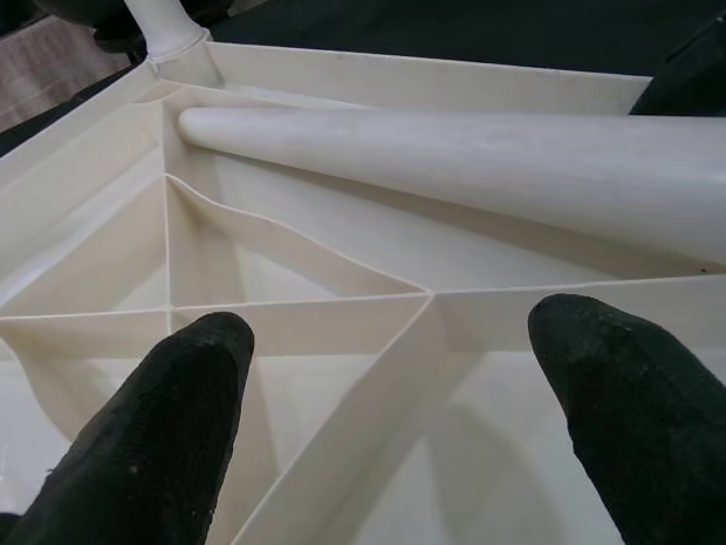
Farther one, the spot at pixel (134, 404) or the spot at pixel (483, 370)? spot at pixel (483, 370)
If you measured from the camera, would the spot at pixel (53, 274) or the loose leg at (475, 165) be closer? loose leg at (475, 165)
What depth would a depth sensor at the camera report for the spot at pixel (424, 295) in inches? Digits only. 5.7
Pick the nearer of the spot at pixel (22, 73) and the spot at pixel (163, 55). spot at pixel (163, 55)
the spot at pixel (19, 59) further than 49 inches from cam
(yes/no) no
